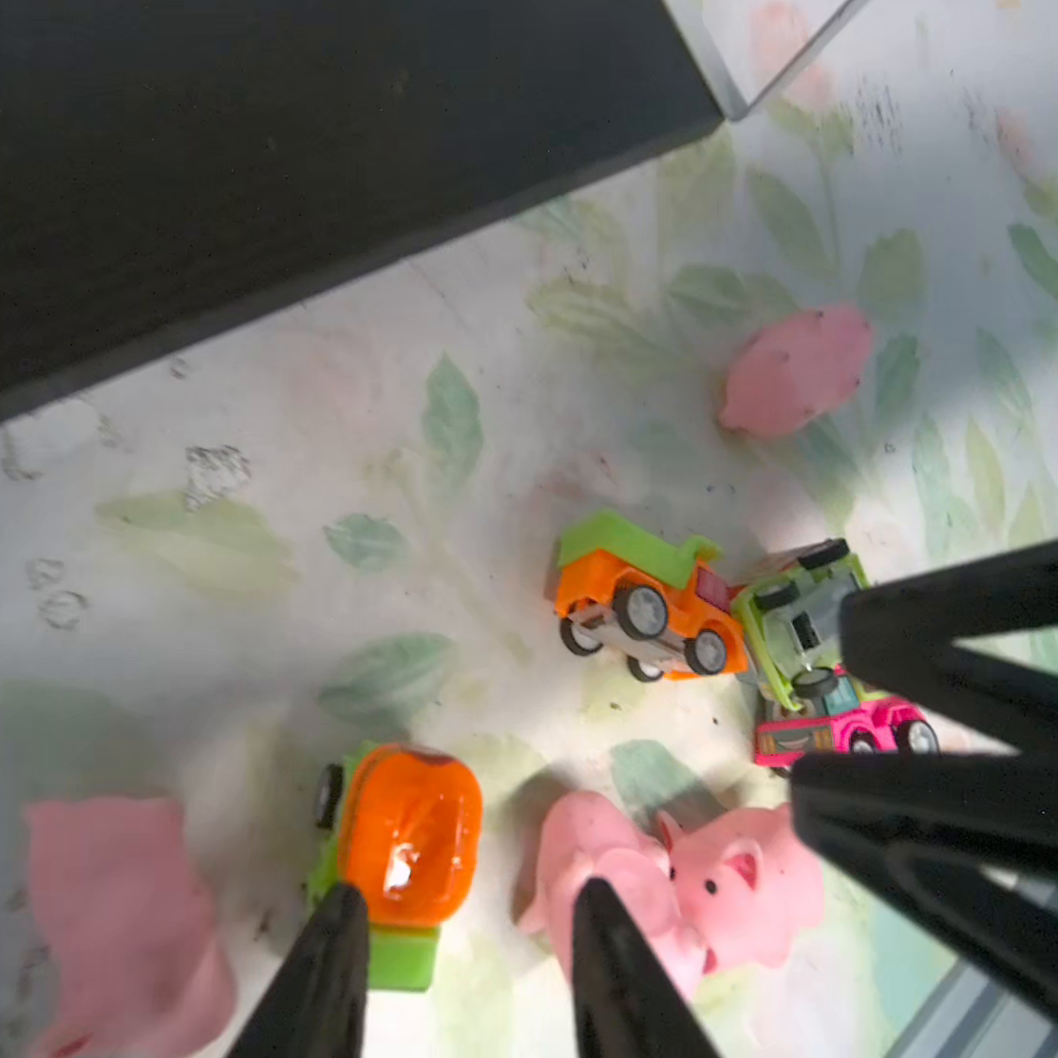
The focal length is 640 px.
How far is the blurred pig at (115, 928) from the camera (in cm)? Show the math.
True size ≈ 3.0 cm
Endpoints: (39, 931), (218, 924)
Apparent size = √((218 − 39)² + (931 − 924)²) = 179 px
Distance = focal length × true size / apparent size = 640 × 3.0 / 179 = 10.7 cm
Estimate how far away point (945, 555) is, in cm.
24.7
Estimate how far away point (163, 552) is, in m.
0.142
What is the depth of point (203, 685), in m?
0.141
